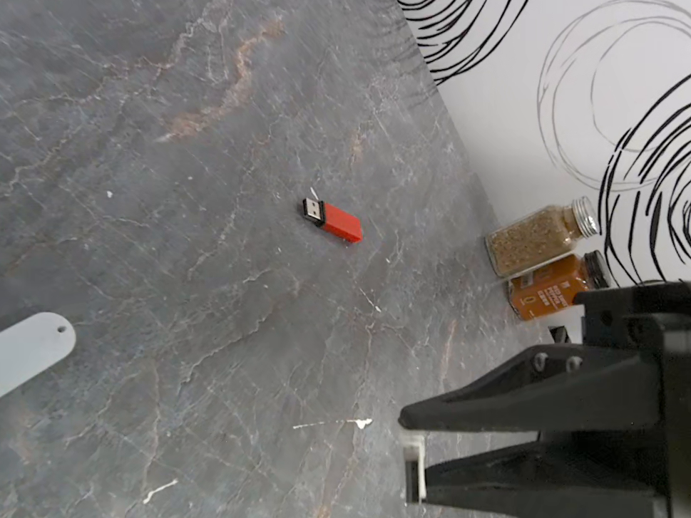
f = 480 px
| measured depth of the spot at <70, 427> (centimetres) | 17.9 |
| distance from the spot at <384, 309> to the spot at <243, 516> (centimetres) | 18.0 |
| dist the spot at <152, 464> to the spot at <70, 427> (centimetres) | 3.4 |
